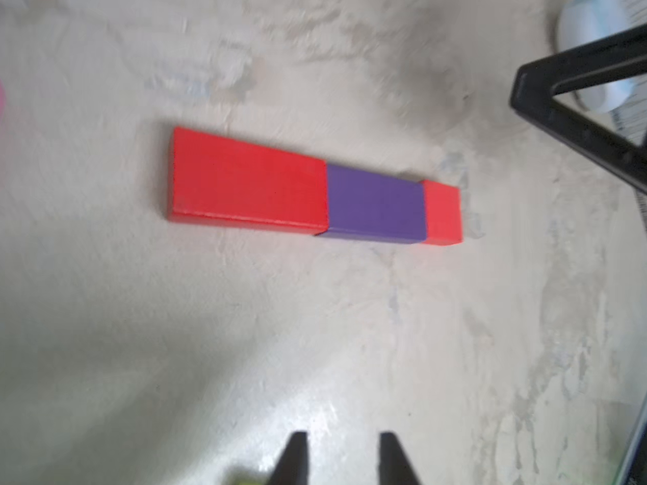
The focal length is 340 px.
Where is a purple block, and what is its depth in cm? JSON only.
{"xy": [376, 204], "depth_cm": 15.7}
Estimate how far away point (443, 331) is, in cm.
19.7
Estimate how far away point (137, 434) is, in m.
0.11
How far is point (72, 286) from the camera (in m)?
0.10
